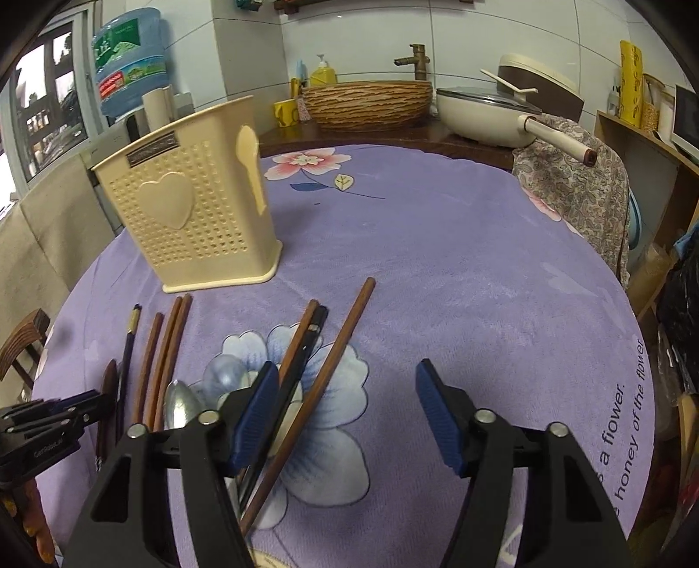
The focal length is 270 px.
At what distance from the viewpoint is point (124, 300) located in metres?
0.236

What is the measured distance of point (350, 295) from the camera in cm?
20.8

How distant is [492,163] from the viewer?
513 millimetres

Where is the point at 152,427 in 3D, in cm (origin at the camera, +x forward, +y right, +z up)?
(13.2, -13.9, -9.9)

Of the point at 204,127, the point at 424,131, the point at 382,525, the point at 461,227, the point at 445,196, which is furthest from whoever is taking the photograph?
the point at 424,131

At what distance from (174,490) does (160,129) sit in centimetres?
23.3

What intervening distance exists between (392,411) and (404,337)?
2.07 inches

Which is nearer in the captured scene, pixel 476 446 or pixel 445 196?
pixel 476 446

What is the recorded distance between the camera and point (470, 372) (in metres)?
0.146

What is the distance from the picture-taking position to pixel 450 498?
96mm

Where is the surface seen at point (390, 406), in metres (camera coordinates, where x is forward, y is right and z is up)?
(0.140, 0.023, -0.069)

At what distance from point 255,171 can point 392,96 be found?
529 mm

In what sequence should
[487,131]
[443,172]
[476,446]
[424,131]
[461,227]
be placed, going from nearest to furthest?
[476,446]
[461,227]
[443,172]
[487,131]
[424,131]

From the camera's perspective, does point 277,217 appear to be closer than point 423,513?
No

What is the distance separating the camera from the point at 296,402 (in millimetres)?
148

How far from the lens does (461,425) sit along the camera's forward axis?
2.65 inches

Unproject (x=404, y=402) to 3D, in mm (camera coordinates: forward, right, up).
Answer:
(141, 32, -67)

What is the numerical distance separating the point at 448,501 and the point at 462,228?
23.9 centimetres

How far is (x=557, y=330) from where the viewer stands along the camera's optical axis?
0.152m

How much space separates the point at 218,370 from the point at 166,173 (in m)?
0.149

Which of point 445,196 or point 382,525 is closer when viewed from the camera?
point 382,525

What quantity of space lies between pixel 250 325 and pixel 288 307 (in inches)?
1.30

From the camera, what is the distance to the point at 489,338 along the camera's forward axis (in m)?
0.161
